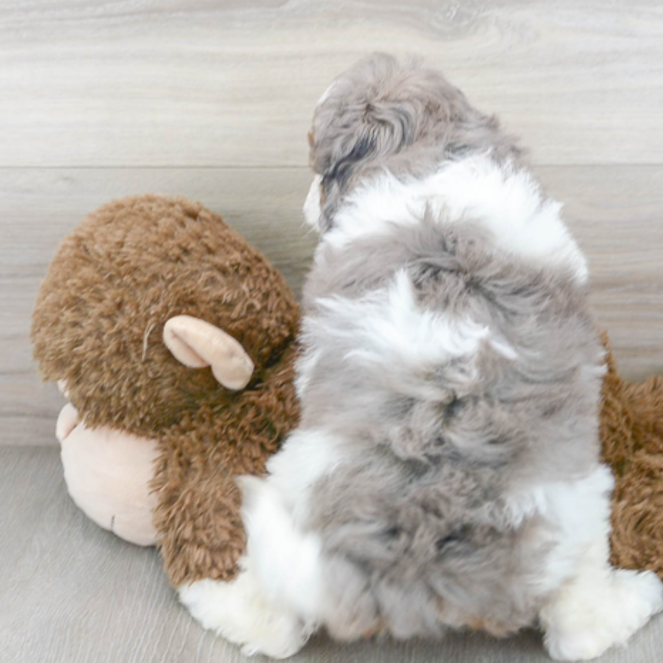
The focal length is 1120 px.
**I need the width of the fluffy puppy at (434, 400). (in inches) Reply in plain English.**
Probably around 5.3 in.

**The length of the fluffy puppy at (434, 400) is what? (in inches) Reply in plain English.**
It measures roughly 10.1 in.

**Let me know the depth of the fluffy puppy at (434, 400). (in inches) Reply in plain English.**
Somewhere near 19.5 in.

